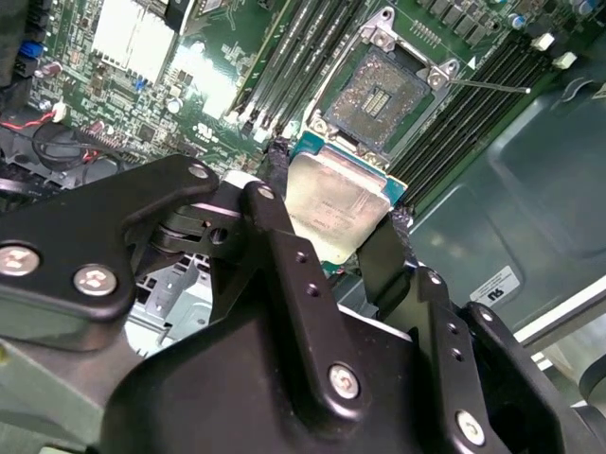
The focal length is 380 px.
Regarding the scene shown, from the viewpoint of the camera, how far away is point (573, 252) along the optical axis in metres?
0.183

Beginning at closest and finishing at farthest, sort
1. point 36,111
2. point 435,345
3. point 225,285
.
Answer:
point 435,345 → point 225,285 → point 36,111

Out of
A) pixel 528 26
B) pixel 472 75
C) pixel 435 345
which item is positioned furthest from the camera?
pixel 472 75

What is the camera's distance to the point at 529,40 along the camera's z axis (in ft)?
0.741

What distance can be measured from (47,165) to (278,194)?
261mm

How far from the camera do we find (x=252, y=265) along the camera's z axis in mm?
91

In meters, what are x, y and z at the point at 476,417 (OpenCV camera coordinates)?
(0.033, 0.036, 0.070)

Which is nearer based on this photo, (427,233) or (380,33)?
(380,33)

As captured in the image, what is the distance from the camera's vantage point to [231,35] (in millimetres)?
245

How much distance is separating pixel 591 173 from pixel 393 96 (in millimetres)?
126

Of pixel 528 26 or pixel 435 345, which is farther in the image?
pixel 528 26

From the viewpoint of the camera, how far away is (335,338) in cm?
6.9

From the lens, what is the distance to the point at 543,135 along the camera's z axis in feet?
0.793

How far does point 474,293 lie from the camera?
22.6cm

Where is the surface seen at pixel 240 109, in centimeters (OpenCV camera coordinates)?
(-4.3, -8.1, 26.1)

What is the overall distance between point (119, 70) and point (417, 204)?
24.4 cm

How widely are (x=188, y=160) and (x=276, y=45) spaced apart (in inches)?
6.50

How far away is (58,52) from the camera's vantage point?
0.838ft

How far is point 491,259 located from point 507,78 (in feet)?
0.406

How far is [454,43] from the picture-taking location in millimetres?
241

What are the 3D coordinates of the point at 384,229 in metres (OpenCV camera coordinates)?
(0.033, 0.002, 0.147)

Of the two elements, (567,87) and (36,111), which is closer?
(567,87)

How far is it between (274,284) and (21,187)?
223mm
